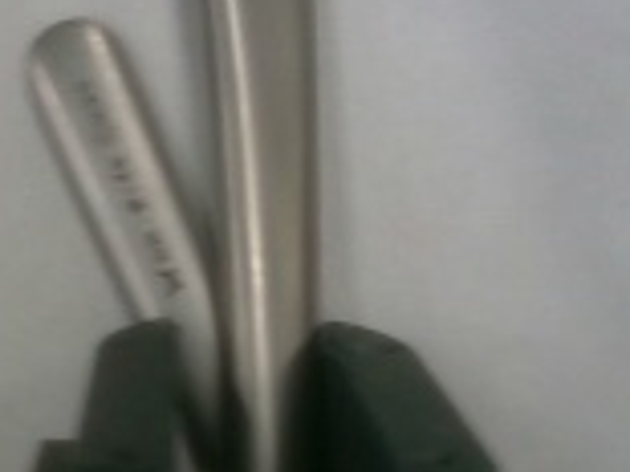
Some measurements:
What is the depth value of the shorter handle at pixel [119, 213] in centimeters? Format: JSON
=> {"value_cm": 11.1}
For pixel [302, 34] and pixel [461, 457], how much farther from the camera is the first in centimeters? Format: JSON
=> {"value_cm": 2.9}
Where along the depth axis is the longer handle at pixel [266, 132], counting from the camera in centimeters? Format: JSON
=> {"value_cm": 9.6}
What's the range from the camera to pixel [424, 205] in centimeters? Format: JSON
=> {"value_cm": 11.6}
